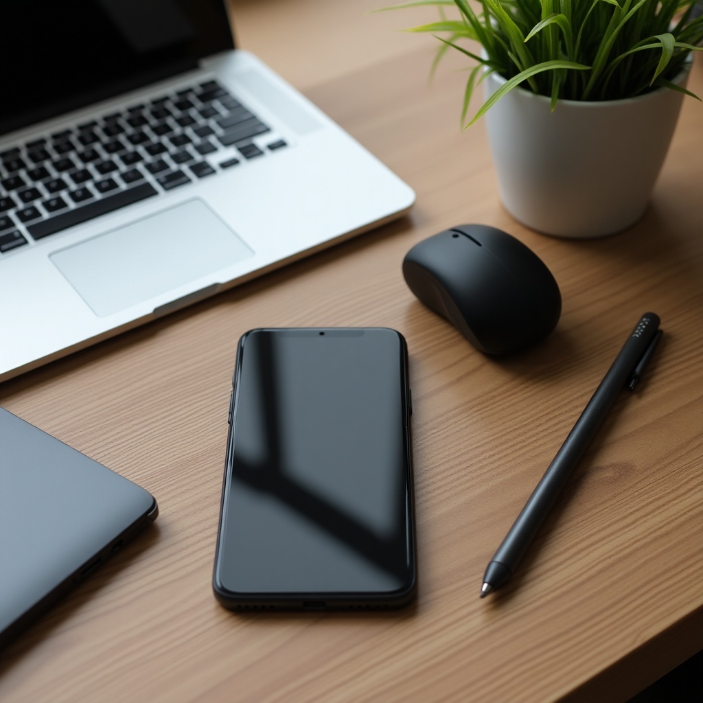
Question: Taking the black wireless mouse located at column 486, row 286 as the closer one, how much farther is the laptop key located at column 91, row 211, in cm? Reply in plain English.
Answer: The depth gap between the black wireless mouse located at column 486, row 286 and the farther laptop key located at column 91, row 211 is 10 cm.

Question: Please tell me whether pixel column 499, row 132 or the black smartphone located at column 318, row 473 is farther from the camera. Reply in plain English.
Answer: Looking at pixel column 499, row 132 and the black smartphone located at column 318, row 473, the one further back is pixel column 499, row 132.

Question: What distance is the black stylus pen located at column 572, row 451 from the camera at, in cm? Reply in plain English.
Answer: The depth at the black stylus pen located at column 572, row 451 is 55 cm.

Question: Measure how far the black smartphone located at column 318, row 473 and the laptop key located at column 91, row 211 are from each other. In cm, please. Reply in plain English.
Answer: Measured in 3D, the distance from the black smartphone located at column 318, row 473 to the laptop key located at column 91, row 211 is 23 cm.

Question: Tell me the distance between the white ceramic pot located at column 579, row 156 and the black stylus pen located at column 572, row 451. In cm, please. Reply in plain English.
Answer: The direct distance between the white ceramic pot located at column 579, row 156 and the black stylus pen located at column 572, row 451 works out to 15 cm.

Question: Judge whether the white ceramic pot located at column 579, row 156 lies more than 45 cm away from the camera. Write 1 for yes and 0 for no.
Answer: 1

